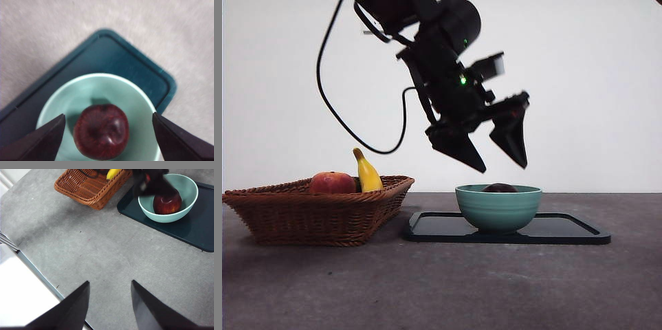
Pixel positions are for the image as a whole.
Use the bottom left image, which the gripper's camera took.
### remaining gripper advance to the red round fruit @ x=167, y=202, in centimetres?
22.2 centimetres forward.

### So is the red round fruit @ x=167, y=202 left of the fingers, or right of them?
Pretty sure it's right.

